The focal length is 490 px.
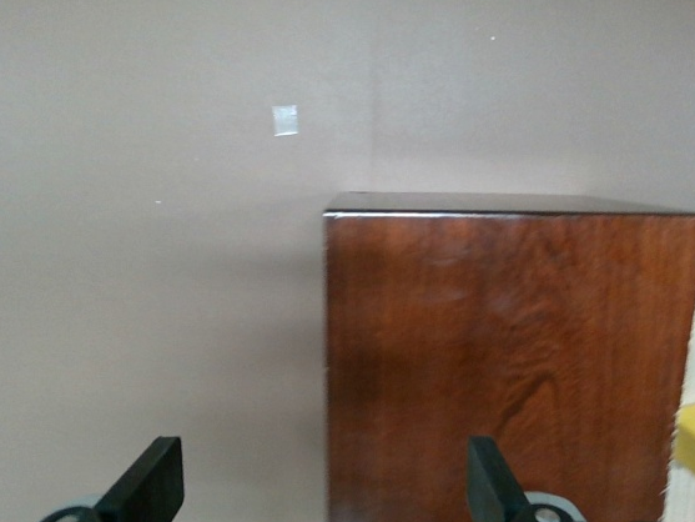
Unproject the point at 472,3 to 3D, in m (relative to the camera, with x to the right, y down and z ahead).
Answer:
(0.125, -0.258, 0.481)

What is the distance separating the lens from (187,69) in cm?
50.2

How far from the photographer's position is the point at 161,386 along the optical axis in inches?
22.56

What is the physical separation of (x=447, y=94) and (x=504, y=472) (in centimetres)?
44.3

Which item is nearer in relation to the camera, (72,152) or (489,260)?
(489,260)

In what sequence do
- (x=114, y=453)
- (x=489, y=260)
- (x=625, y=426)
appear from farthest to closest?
(x=114, y=453) > (x=625, y=426) > (x=489, y=260)

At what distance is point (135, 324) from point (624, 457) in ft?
1.642

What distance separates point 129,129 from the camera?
516 millimetres

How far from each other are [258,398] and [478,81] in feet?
1.410

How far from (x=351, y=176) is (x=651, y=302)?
30.6 centimetres

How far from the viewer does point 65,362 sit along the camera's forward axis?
571 mm

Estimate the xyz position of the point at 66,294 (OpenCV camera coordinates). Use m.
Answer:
(-0.321, 0.038, 0.555)

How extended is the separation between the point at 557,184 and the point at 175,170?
410mm

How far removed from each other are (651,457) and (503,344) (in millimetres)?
145

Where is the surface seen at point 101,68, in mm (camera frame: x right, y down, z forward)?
(-255, -200, 505)

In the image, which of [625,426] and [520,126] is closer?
[625,426]

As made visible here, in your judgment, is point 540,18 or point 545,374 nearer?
point 545,374

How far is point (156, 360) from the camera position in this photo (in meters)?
0.567

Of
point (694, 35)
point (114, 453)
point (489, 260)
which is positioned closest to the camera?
point (489, 260)

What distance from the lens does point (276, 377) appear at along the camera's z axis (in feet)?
1.861

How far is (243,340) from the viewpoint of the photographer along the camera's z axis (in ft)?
1.835

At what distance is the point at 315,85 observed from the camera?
19.75 inches

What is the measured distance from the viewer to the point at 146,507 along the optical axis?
12.5 centimetres
